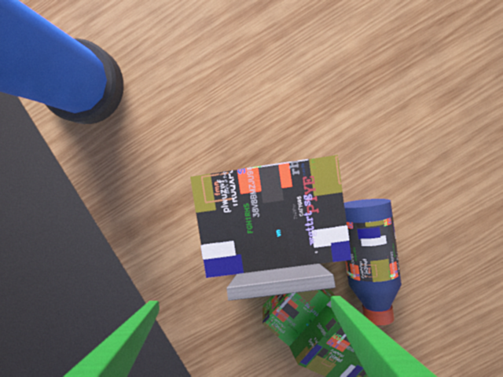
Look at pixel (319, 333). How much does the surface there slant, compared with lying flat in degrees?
About 63°.
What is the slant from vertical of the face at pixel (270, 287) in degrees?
About 79°.
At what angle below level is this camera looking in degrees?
About 86°.
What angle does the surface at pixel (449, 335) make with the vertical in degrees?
About 90°.
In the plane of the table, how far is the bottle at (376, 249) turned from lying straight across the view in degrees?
About 81°.
